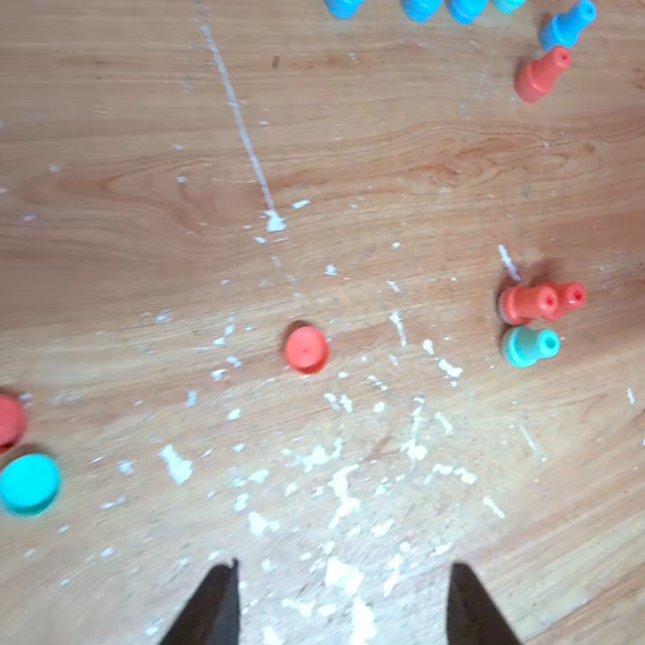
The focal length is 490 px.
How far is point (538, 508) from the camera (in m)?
0.335
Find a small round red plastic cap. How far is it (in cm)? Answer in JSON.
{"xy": [306, 349], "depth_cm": 29.3}
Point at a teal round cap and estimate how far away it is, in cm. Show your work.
Position in the image: (28, 484)
Edge pixels: (29, 454), (29, 515)
Apparent size = 515 − 454 = 61 px
Physical size ≈ 2.7 cm
Distance = focal length × physical size / apparent size = 490 × 2.7 / 61 = 21.7 cm
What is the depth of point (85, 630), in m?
0.234
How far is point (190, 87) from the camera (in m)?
0.296
